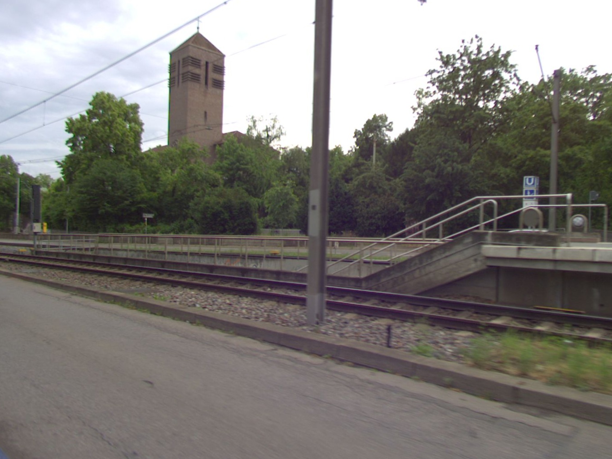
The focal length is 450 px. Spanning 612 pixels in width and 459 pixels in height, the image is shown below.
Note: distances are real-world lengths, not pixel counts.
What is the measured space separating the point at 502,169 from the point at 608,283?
82.4 ft

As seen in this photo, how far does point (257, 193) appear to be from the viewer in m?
66.9

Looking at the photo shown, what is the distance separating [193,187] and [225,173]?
4.79 metres

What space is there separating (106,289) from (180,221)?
4518 cm

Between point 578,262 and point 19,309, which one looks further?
point 19,309

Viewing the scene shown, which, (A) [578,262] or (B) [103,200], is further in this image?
(B) [103,200]

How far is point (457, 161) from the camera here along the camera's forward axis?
29412 millimetres

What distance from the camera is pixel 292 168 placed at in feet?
208

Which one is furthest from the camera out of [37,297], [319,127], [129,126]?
[129,126]

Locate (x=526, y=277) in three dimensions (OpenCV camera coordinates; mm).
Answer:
(4169, 878, 8253)

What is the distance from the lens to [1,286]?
41.4ft

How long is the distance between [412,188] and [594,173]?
21.7m

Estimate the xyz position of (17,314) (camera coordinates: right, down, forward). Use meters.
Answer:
(-5.17, 1.48, 8.45)

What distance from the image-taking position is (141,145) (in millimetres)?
57467

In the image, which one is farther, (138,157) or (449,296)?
(138,157)

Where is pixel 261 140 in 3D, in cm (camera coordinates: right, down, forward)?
(-555, -1091, 5682)

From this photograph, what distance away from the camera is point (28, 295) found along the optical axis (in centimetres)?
1084

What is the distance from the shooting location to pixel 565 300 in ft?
25.6

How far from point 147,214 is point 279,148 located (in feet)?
67.9

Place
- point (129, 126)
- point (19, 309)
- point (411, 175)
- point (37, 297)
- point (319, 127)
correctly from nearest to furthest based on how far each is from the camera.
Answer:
point (319, 127), point (19, 309), point (37, 297), point (411, 175), point (129, 126)

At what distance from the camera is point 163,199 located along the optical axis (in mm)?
56484

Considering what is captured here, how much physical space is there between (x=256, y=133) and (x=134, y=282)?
172 feet

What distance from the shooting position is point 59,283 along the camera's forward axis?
11964mm
